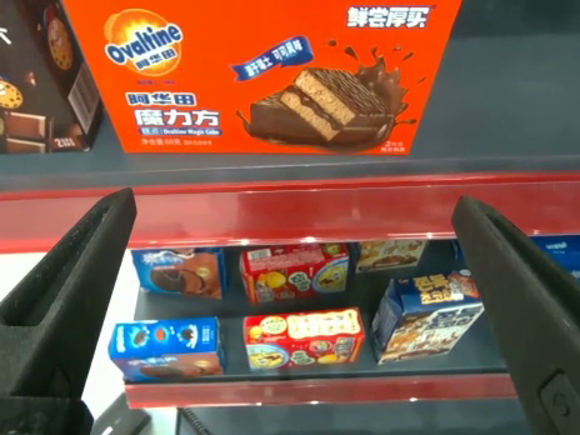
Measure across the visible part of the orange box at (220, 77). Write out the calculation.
Physical size ~ 16.3 cm
Edge pixels: (95, 77), (434, 77)
Size in pixels = 434 - 95 = 339 px
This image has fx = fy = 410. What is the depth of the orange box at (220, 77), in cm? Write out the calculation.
Depth = focal length * physical size / size in pixels = 410 * 16.3 / 339 = 19.7 cm
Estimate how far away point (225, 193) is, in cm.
22.4
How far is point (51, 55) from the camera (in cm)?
20.0
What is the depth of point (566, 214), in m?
0.229
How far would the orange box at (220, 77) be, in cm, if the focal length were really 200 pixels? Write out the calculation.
Depth = focal length * physical size / size in pixels = 200 * 16.3 / 339 = 9.6 cm
